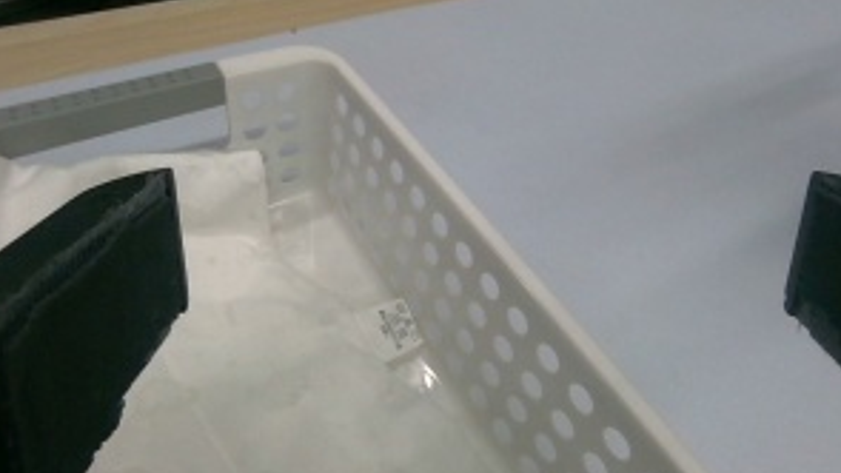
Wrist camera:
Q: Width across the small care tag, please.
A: 0.7 inches
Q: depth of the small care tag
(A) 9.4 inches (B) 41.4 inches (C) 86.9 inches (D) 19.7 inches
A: A
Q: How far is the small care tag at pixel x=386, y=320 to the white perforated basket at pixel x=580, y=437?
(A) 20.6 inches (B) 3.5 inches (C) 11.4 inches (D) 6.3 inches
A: B
